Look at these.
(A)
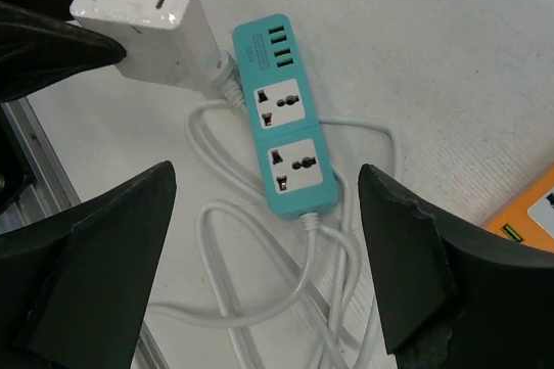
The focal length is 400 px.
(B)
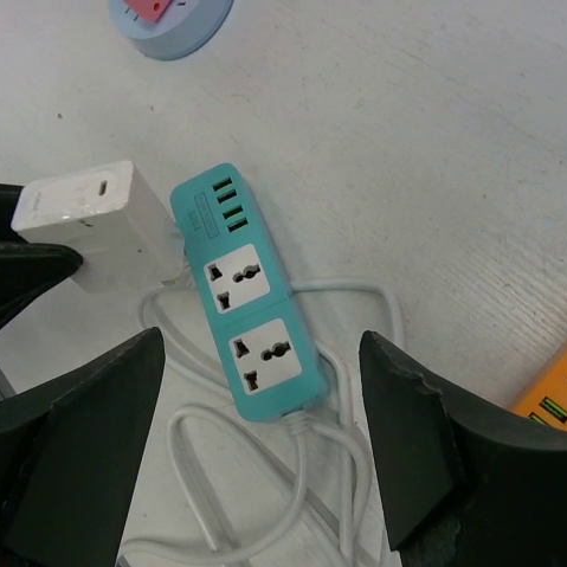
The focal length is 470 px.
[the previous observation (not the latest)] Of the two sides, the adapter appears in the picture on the left.
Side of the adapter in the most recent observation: left.
